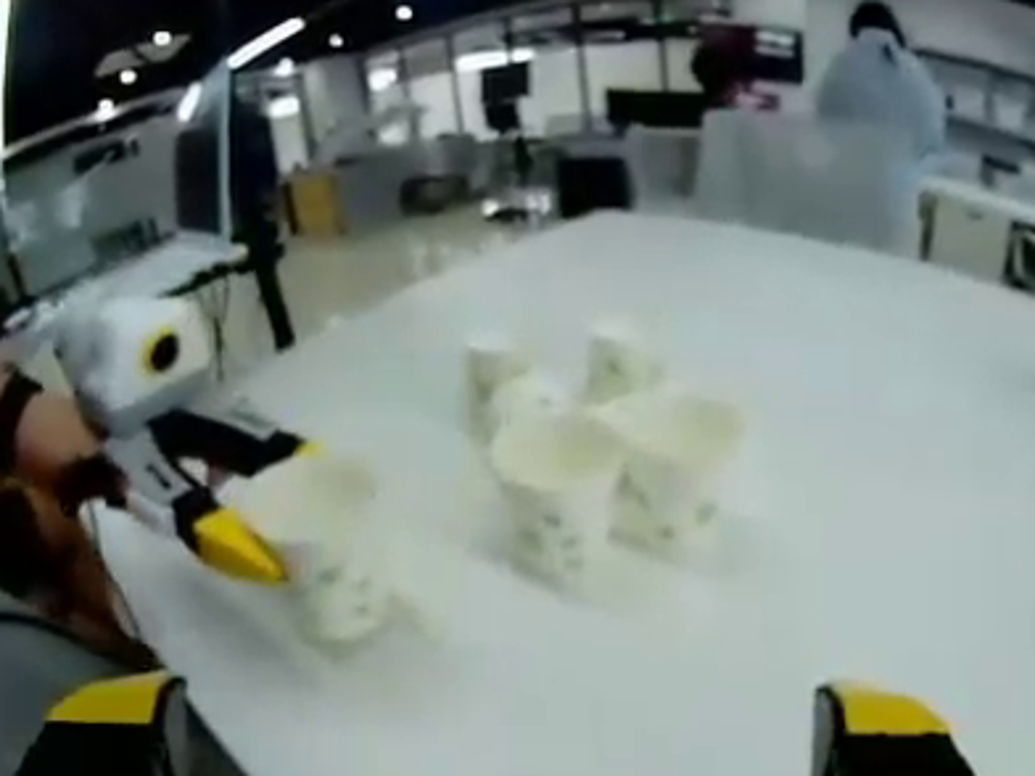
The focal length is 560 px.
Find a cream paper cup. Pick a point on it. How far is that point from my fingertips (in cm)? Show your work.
Where the fingertips would meet: at (538, 670), depth ≈ 12.8 cm
Cream paper cup: at (555, 460), depth ≈ 30.3 cm
Forward = object depth − fingertip depth = 30.3 − 12.8 = 17.5 cm
Right of the fingertips ≈ 2.3 cm
Down from the fingertips ≈ -4.5 cm
Straight-line distance = √(forward² + right² + down²) = √(17.5² + 2.3² + (-4.5)²) = 18.2 cm
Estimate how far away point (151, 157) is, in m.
4.33
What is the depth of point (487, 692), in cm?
26.9
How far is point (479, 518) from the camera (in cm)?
38.5
